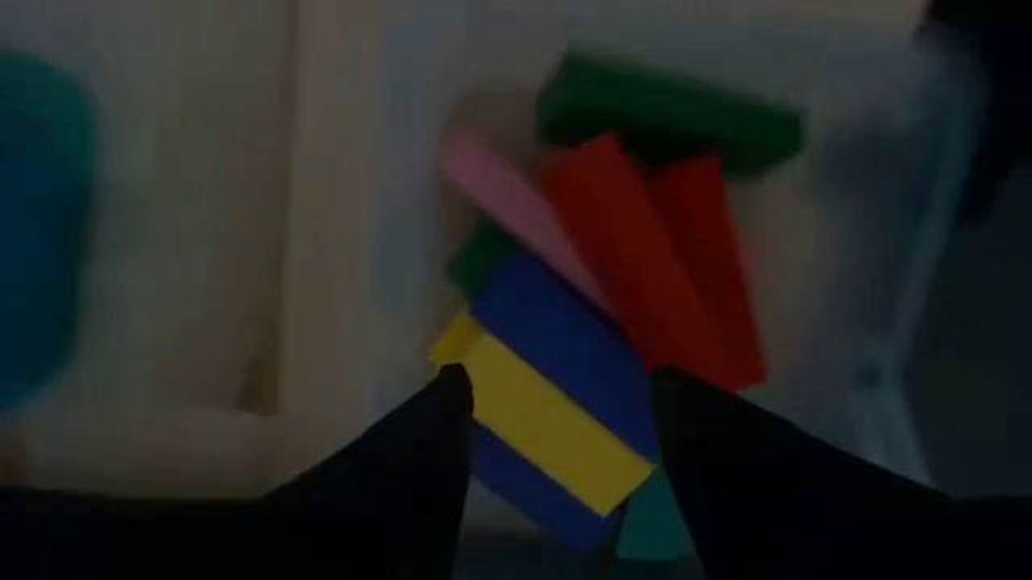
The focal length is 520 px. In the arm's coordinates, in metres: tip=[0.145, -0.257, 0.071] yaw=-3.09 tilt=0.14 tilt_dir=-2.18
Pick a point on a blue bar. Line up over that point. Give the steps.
Blue bar: pixel (565, 329)
Spot straight below the gripper: (541, 323)
Offset right in the image ≈ 0.007 m
Offset up in the image ≈ -0.002 m
Image right, in the arm's axes = (cos(yaw), sin(yaw)) = (cos(-3.09), sin(-3.09)) = (-0.999, -0.052)
Image up, in the arm's axes = (-sin(yaw), cos(yaw)) = (0.052, -0.999)
Move = offset right × image right + offset up × image up = 0.007 × (-0.999, -0.052) + (-0.002) × (0.052, -0.999) = (-0.007, 0.002) m
Goal = tip + move = (0.145, -0.257) + (-0.007, 0.002) = (0.138, -0.255) m
Distance to move = √((-0.007)² + 0.002²) = 0.007 m
Lined up already (within 0.02 m)? 0.007 < 0.02, so yes
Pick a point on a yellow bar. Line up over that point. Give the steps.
Yellow bar: pixel (540, 421)
Spot straight below the gripper: (541, 323)
Offset right in the image ≈ 0.000 m
Offset up in the image ≈ -0.032 m
Image right, in the arm's axes = (cos(yaw), sin(yaw)) = (cos(-3.09), sin(-3.09)) = (-0.999, -0.052)
Image up, in the arm's axes = (-sin(yaw), cos(yaw)) = (0.052, -0.999)
Move = offset right × image right + offset up × image up = 0.000 × (-0.999, -0.052) + (-0.032) × (0.052, -0.999) = (-0.002, 0.032) m
Goal = tip + move = (0.145, -0.257) + (-0.002, 0.032) = (0.143, -0.225) m
Distance to move = √((-0.002)² + 0.032²) = 0.032 m
Lined up already (within 0.02 m)? 0.032 ≥ 0.02, so no
